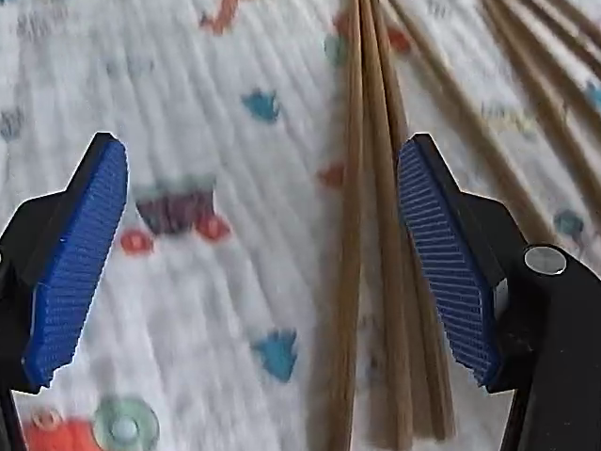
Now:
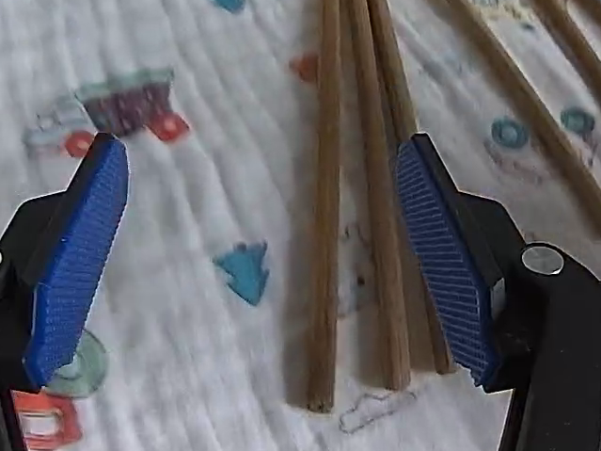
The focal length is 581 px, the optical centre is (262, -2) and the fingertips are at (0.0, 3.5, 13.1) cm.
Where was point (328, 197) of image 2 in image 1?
[349, 289]
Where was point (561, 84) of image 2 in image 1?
[555, 190]
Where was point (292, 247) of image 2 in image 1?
[317, 333]
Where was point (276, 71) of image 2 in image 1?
[306, 179]
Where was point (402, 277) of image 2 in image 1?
[408, 360]
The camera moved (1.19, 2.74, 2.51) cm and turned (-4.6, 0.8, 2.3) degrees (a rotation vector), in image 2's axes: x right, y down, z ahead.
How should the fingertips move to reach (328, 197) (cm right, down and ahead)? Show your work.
In image 1: (349, 289)
Lens distortion: too large to triangulate
Depth by eye: about 16.6 cm
Right of the camera: about 2.0 cm
Down from the camera: about 6.0 cm
From the fingertips = (right, down, depth) - fingertips = (2.0, 6.0, 16.6) - (0.0, 3.5, 13.1) = (2.0, 2.5, 3.5) cm
Would the fingertips close on that exact spot? no
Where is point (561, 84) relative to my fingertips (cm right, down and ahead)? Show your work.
In image 1: (555, 190)
Lens distortion: too large to triangulate
Depth by eye: about 20.4 cm
Right of the camera: about 11.7 cm
Down from the camera: about 3.4 cm
From the fingertips = (right, down, depth) - fingertips = (11.7, 3.4, 20.4) - (0.0, 3.5, 13.1) = (11.7, -0.1, 7.3) cm
Would the fingertips close on that exact spot? no
